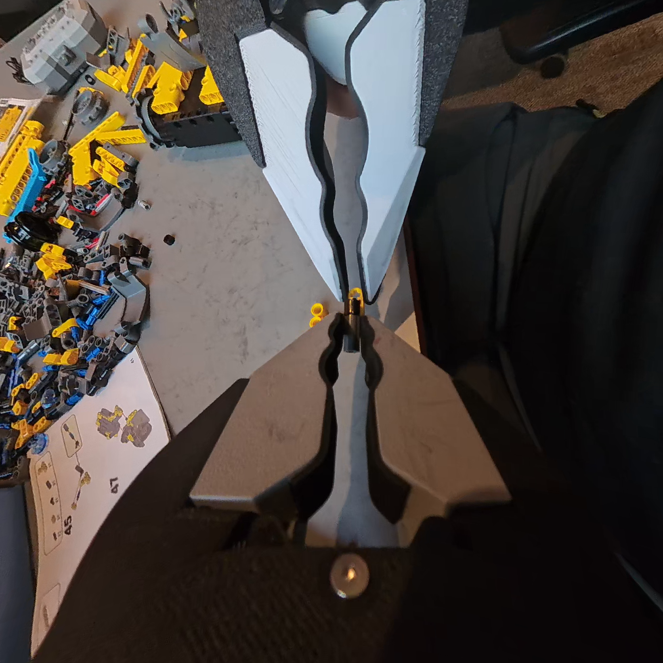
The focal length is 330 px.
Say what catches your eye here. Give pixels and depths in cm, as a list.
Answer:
- short black pin (350, 330): 14.5 cm
- counter (225, 280): 23.6 cm

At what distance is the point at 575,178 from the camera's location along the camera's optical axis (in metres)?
0.192

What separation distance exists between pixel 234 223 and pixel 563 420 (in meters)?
0.247

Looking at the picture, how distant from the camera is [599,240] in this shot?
140 mm

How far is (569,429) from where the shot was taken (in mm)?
161

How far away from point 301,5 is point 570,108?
0.267 m

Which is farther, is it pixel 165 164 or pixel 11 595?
pixel 165 164

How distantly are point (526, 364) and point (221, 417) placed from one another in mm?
193

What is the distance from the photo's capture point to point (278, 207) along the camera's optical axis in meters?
0.235

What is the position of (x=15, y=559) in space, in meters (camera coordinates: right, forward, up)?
(-0.210, 0.224, -0.154)

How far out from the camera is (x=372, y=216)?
0.432ft

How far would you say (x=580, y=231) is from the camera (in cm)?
15.4

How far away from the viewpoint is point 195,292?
0.244m

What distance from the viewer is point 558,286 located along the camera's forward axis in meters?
0.167

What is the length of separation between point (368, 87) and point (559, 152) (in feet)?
0.704

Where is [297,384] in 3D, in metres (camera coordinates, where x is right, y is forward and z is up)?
(-0.010, 0.093, -0.015)

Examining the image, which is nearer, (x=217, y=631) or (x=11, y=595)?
(x=217, y=631)

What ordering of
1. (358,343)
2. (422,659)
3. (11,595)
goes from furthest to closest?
(11,595) > (358,343) > (422,659)
